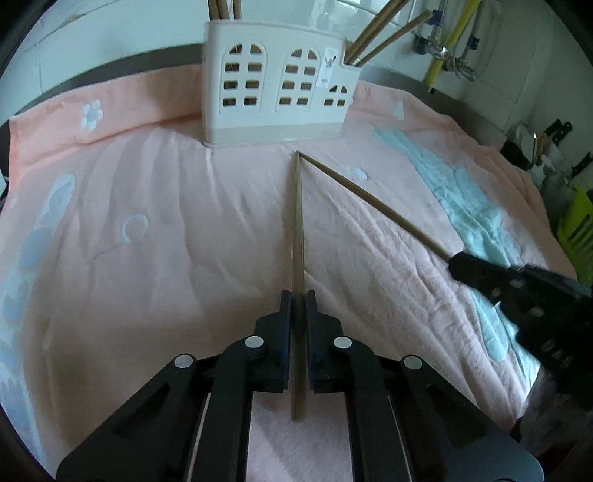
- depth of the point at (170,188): 17.3 cm.
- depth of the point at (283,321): 9.4 cm.
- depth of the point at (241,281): 13.5 cm.
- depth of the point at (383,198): 22.0 cm.
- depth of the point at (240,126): 22.2 cm.
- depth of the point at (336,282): 14.8 cm.
